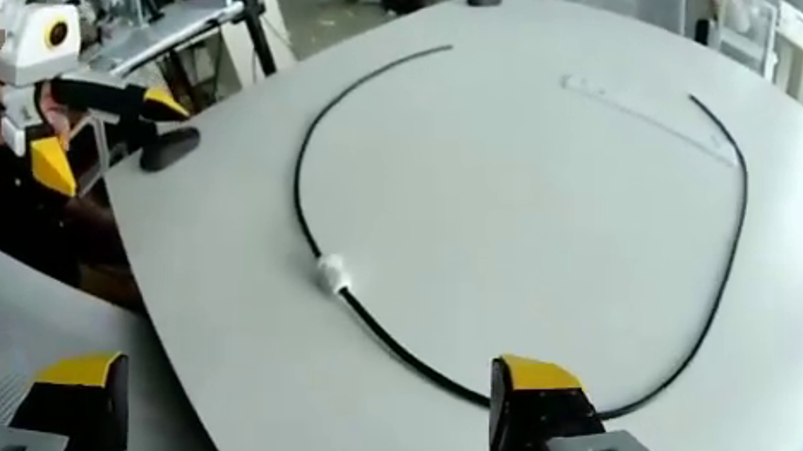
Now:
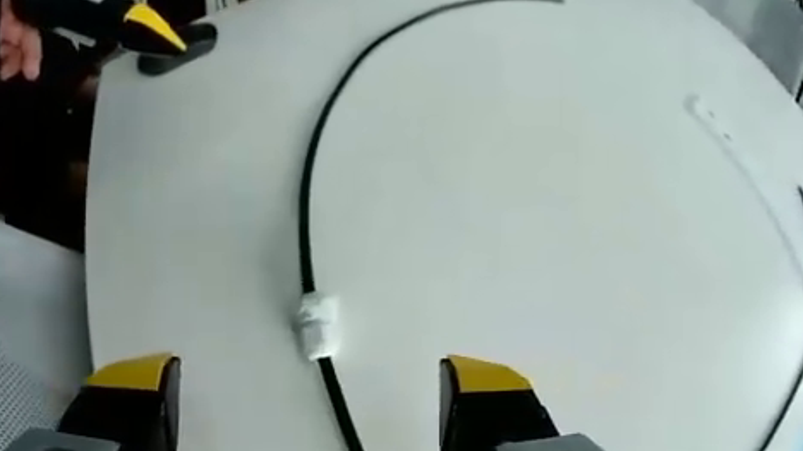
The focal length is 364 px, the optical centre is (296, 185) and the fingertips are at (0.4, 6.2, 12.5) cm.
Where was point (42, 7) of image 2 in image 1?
[75, 94]
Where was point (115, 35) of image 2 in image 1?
[138, 110]
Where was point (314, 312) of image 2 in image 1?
[328, 263]
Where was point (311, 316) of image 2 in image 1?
[327, 266]
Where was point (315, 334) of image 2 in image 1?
[333, 275]
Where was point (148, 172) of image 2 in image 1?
[177, 229]
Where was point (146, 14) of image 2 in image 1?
[162, 94]
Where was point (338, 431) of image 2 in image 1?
[365, 326]
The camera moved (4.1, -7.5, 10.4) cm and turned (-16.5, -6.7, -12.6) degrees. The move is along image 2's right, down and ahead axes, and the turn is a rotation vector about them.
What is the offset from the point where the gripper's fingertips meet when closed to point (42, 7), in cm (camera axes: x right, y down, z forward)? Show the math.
Match in image 1: (75, 94)
Lens distortion: too large to triangulate
Estimated depth ≈ 17.3 cm
Right of the camera ≈ -16.6 cm
Down from the camera ≈ -11.6 cm
Offset = (right, down, depth) − fingertips = (-16.6, -11.6, 17.3) − (0.4, 6.2, 12.5) = (-17.0, -17.8, 4.8) cm
Would the fingertips close on that exact spot? no
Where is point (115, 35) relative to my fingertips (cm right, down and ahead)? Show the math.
Match in image 1: (138, 110)
Lens distortion: too large to triangulate
Estimated depth ≈ 19.5 cm
Right of the camera ≈ -11.4 cm
Down from the camera ≈ -9.5 cm
Offset = (right, down, depth) − fingertips = (-11.4, -9.5, 19.5) − (0.4, 6.2, 12.5) = (-11.8, -15.7, 7.0) cm
Would the fingertips close on that exact spot? no
